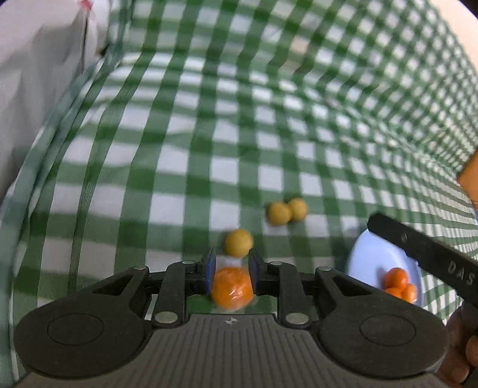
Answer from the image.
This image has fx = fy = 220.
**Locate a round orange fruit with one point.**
(232, 287)

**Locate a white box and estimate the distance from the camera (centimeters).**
This image doesn't seem to have a white box in it.

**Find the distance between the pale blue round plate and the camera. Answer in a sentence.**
The pale blue round plate sits 26.4 cm from the camera.

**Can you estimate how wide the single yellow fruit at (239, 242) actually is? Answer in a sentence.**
The single yellow fruit at (239, 242) has a width of 2.9 cm.

